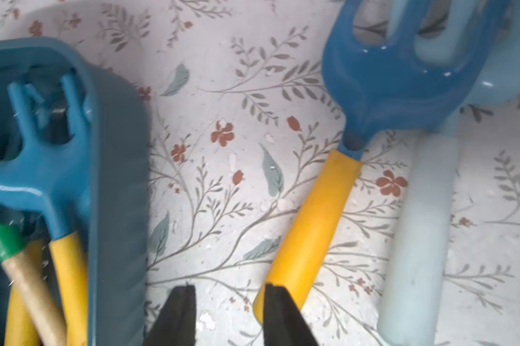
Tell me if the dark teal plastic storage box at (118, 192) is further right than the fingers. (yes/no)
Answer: no
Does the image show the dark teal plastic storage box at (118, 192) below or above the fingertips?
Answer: In the image, the dark teal plastic storage box at (118, 192) is above the fingertips.
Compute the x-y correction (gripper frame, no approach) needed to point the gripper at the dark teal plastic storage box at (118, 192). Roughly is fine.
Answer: The gripper should go 3 in to the left and 1 in down.
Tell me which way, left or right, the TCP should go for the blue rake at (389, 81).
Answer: My answer: right.
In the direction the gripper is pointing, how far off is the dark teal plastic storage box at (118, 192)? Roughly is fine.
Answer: Approximately 3 in.
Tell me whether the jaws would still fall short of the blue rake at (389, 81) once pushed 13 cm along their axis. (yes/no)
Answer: no
